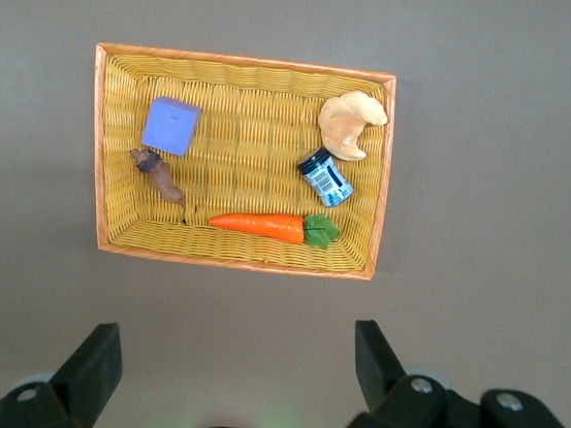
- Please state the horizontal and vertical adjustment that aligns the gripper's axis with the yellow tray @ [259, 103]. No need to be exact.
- 1 cm right, 12 cm up
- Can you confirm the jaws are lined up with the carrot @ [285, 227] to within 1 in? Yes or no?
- No
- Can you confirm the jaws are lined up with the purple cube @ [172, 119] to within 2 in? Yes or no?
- No
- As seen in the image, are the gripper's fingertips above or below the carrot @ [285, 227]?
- Below
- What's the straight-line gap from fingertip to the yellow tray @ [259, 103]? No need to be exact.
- 44 cm
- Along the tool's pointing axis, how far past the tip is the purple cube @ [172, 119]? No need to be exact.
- 37 cm
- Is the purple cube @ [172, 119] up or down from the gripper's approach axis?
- Up
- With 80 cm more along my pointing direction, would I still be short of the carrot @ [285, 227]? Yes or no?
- No
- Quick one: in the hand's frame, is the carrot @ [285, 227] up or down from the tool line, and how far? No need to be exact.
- 5 cm down
